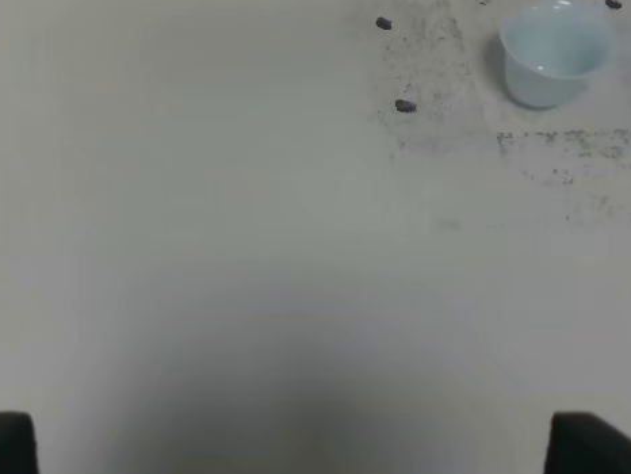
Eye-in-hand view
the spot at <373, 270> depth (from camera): 15.2 in.
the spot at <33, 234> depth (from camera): 15.0 in.
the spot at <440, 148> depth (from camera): 16.9 in.
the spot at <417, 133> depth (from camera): 17.1 in.
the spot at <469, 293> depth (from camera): 15.1 in.
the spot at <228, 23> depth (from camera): 18.4 in.
